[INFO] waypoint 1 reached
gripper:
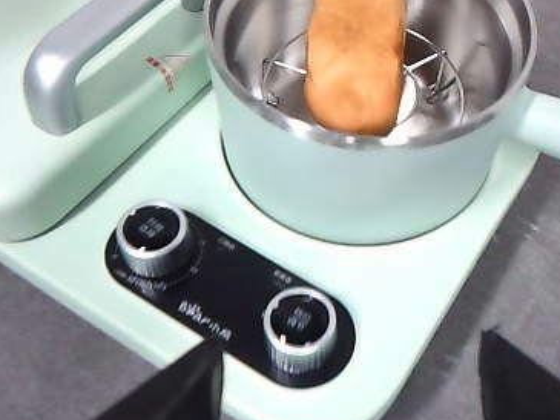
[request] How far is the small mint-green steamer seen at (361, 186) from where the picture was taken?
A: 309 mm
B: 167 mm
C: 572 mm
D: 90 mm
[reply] A: 309 mm
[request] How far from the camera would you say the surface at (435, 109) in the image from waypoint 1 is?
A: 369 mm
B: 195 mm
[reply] A: 369 mm
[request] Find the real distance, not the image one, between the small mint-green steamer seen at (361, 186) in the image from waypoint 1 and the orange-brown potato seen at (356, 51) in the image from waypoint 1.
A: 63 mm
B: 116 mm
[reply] A: 63 mm
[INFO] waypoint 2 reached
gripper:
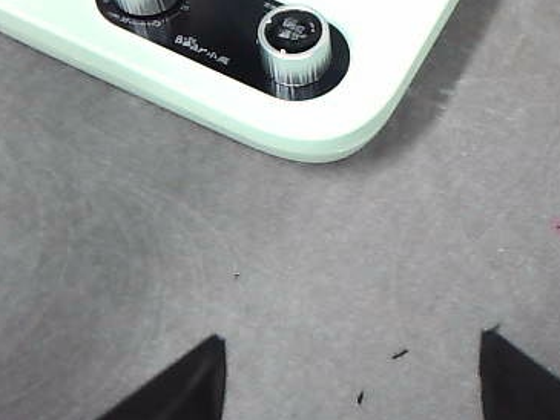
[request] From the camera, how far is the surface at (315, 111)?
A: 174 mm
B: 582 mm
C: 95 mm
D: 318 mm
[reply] D: 318 mm
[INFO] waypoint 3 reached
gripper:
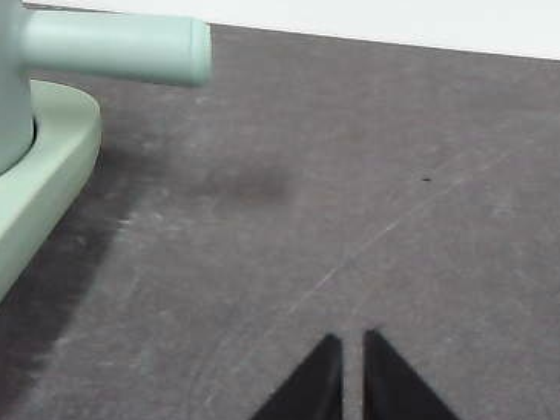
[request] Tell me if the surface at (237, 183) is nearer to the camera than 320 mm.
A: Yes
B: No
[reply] B: No
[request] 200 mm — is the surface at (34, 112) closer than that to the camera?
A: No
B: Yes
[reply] A: No
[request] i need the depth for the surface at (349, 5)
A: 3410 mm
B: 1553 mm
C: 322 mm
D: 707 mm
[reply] D: 707 mm
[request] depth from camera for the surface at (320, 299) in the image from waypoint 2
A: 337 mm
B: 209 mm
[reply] A: 337 mm
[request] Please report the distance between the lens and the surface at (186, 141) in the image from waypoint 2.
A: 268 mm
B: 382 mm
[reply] B: 382 mm
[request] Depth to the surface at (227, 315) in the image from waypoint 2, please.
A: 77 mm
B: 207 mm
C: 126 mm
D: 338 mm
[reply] D: 338 mm
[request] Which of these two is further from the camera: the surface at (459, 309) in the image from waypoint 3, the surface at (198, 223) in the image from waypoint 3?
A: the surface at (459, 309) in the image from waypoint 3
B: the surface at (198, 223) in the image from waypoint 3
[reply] B: the surface at (198, 223) in the image from waypoint 3
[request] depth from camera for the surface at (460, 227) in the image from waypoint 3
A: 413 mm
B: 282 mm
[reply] A: 413 mm
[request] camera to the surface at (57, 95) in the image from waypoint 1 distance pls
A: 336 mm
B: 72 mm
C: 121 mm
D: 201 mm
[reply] A: 336 mm
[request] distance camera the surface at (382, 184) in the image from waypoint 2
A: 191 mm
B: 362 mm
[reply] B: 362 mm
